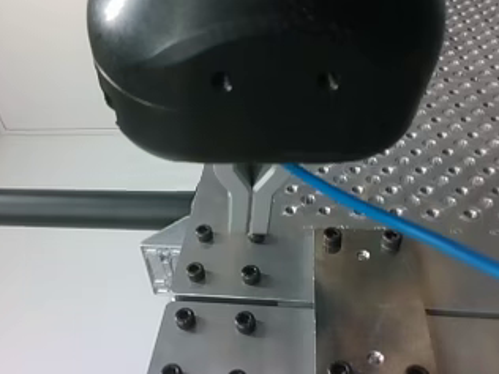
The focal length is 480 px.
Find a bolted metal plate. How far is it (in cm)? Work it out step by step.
Location: (209, 349)
Endpoints: (158, 337), (313, 337)
Size in pixels = 313 - 158 = 155 px
True size ~ 7.3 cm
Depth = focal length * true size / size in pixels = 480 * 7.3 / 155 = 22.6 cm
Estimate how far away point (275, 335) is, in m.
0.226
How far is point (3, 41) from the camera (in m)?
1.491
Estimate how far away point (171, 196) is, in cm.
35.6
